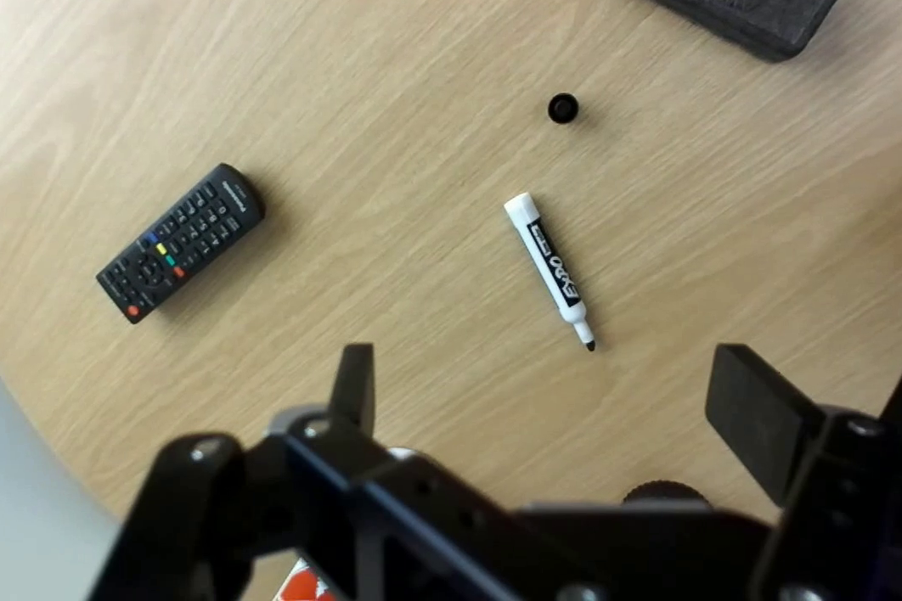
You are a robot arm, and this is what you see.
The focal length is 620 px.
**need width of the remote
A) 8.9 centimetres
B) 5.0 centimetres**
B

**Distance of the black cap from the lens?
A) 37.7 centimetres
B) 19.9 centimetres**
A

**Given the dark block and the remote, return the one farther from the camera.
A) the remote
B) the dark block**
A

